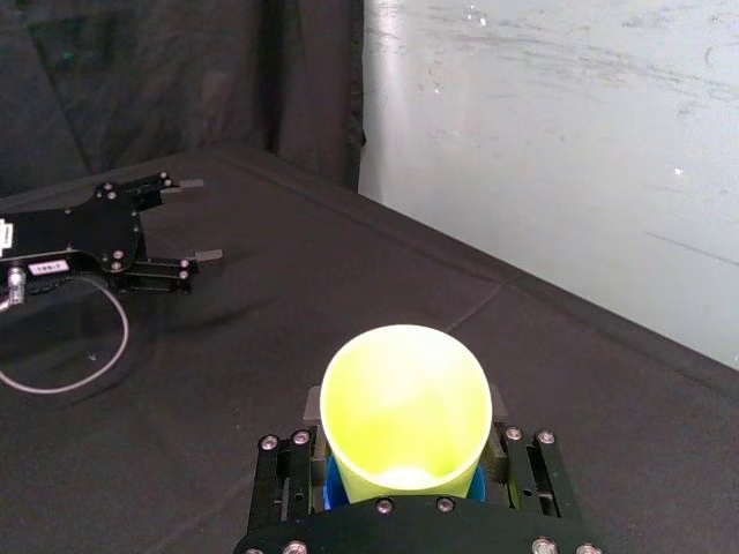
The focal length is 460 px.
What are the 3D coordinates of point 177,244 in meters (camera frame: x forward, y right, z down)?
(0.517, -0.224, -0.046)

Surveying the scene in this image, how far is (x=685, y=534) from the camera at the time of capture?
0.249 meters

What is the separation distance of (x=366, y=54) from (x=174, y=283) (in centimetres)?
73.9

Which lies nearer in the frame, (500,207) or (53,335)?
(53,335)

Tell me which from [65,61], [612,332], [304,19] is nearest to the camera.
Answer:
[612,332]

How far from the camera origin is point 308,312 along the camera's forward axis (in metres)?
0.414

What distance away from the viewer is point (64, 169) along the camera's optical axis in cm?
66.1

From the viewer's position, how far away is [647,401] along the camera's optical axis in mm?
324

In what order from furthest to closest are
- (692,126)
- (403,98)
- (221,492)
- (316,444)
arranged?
(403,98) > (692,126) > (221,492) > (316,444)

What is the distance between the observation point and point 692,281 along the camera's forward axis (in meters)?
0.589

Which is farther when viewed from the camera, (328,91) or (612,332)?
(328,91)

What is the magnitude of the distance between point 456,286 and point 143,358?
283 millimetres

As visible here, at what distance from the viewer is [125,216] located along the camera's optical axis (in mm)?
326

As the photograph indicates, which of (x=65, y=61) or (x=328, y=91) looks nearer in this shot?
(x=65, y=61)

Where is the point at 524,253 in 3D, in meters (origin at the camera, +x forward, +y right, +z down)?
(0.783, 0.260, -0.053)

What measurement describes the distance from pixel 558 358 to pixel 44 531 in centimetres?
35.9

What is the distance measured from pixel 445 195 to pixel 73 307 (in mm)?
650

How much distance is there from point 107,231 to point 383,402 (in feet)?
0.802

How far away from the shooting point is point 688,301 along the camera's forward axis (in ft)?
1.975

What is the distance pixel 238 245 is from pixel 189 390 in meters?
0.213

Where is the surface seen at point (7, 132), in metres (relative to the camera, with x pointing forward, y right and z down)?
(0.599, -0.487, -0.203)

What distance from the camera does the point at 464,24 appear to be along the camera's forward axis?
69.8 centimetres

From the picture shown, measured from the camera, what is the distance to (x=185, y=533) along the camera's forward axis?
25.5 cm
